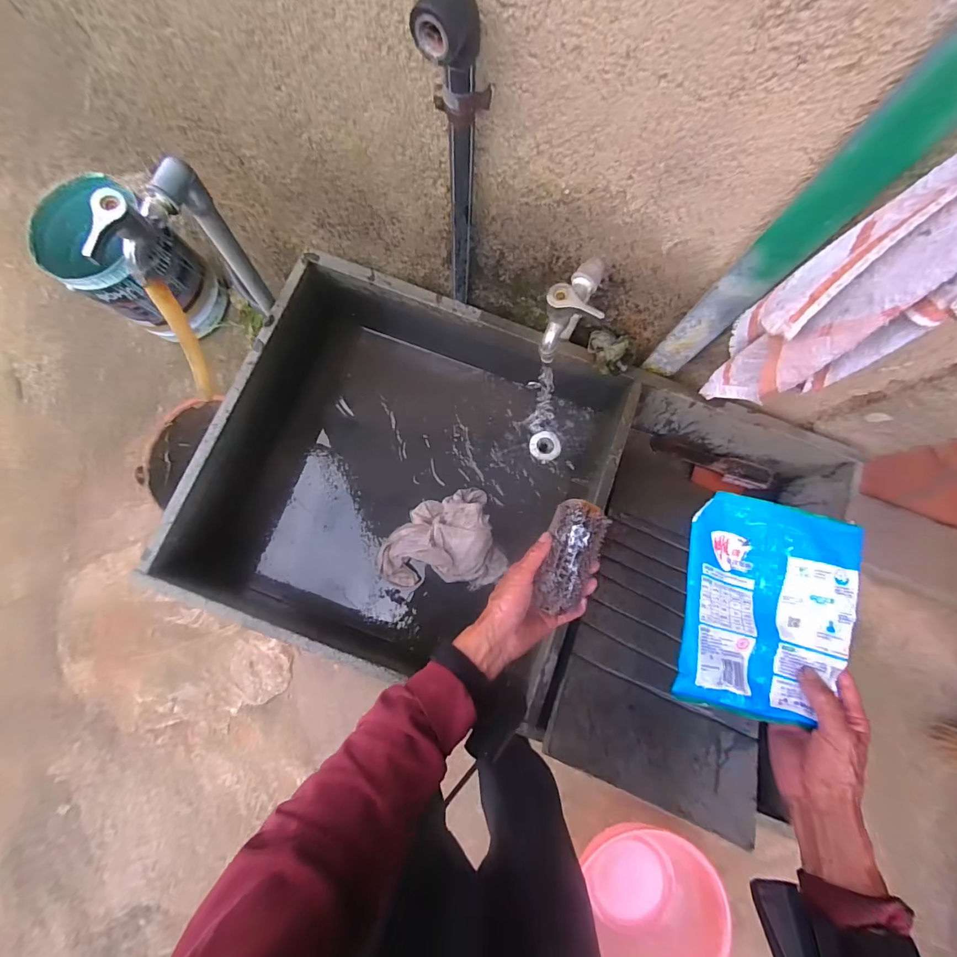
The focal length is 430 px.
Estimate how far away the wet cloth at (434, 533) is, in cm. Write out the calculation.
Opposite edges: (377, 561), (508, 561)
Actual span ≈ 22.3 cm
Span in pixels = 508 - 377 = 131 px
Distance = focal length * actual span / span in pixels = 430 * 22.3 / 131 = 73.2 cm
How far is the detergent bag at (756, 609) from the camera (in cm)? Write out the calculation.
Opposite edges: (784, 505), (753, 718)
Actual span ≈ 21.9 cm
Span in pixels = sqrt((784 - 753)^2 + (718 - 505)^2) = 215 px
Distance = focal length * actual span / span in pixels = 430 * 21.9 / 215 = 43.8 cm
